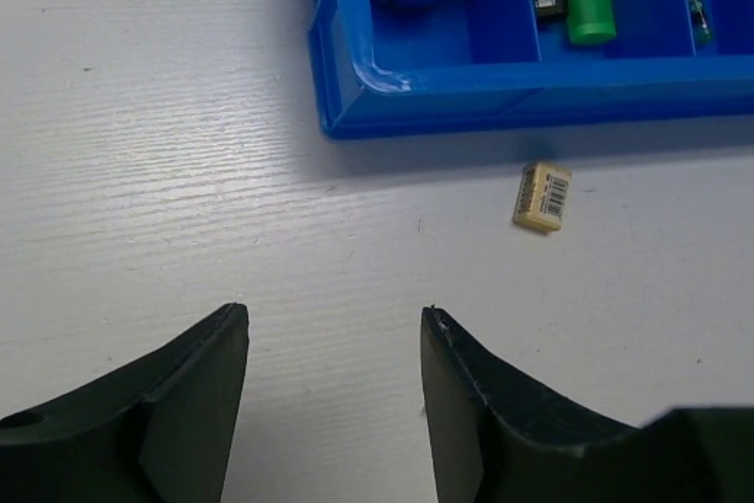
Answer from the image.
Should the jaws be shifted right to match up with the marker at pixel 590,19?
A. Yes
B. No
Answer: A
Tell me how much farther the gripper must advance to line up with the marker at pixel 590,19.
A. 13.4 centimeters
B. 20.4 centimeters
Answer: B
